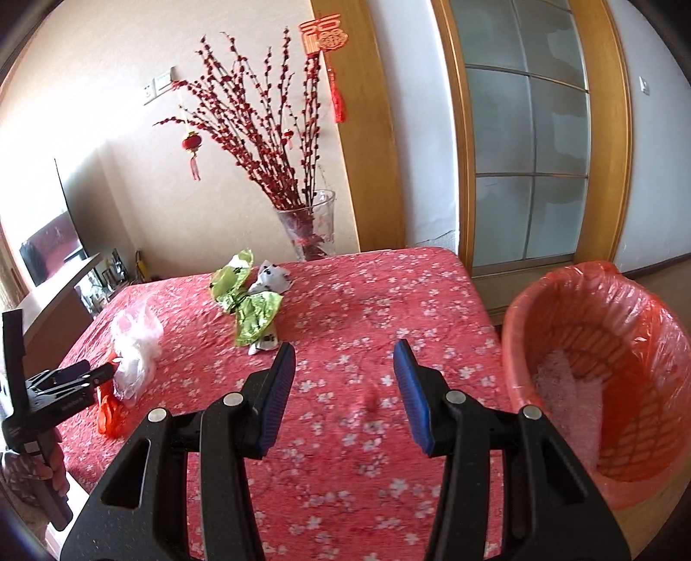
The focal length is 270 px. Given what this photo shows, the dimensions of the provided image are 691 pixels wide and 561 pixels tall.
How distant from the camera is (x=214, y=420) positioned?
6.4 cm

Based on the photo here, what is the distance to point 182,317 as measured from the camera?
329 millimetres

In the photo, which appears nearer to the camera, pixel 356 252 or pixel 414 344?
pixel 414 344

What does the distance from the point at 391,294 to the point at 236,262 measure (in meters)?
0.245

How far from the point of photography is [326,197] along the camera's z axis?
1.865 ft

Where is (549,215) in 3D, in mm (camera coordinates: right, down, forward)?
(1125, -358, 1112)

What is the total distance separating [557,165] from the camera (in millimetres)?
949

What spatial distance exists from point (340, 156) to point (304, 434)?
0.771 metres

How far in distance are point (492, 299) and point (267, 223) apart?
1.091m

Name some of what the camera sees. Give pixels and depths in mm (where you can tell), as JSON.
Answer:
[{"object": "green wrapper", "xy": [246, 302], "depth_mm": 296}, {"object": "white crumpled wrapper", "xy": [272, 276], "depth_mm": 335}, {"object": "wooden-framed glass door", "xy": [527, 142]}, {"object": "orange-lined waste basket", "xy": [604, 379]}, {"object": "clear bag", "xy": [134, 349]}]

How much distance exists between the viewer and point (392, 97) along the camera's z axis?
2.127 ft

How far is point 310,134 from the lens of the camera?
0.495m

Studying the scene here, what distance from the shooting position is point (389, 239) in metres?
0.901

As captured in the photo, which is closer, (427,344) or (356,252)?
(427,344)

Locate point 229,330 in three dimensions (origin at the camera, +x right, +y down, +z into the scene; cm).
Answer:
(-13.6, 5.8, 29.0)

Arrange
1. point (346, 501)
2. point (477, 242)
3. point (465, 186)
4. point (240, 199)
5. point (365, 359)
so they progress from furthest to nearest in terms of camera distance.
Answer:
point (477, 242)
point (240, 199)
point (465, 186)
point (365, 359)
point (346, 501)

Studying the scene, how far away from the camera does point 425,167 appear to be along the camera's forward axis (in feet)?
2.527

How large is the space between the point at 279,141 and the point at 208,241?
586mm
